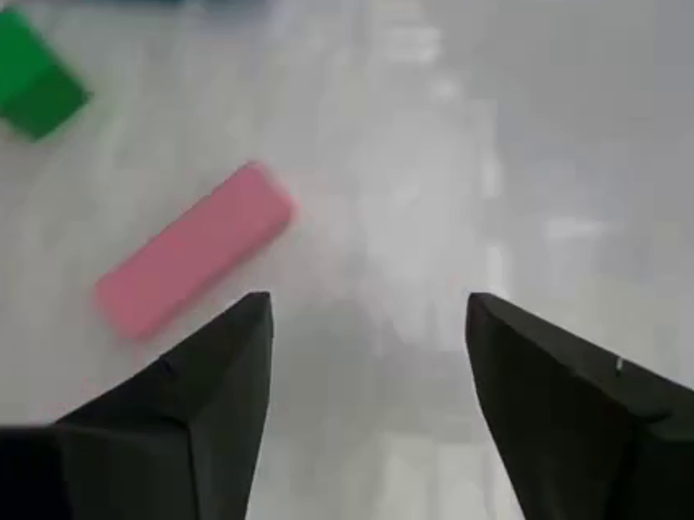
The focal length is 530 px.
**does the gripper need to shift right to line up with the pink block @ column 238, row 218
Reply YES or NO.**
NO

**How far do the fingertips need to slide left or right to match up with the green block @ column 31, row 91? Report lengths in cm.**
left: 10.9 centimetres

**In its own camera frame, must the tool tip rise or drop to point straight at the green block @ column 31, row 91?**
up

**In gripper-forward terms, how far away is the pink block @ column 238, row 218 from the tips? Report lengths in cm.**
~8.1 centimetres

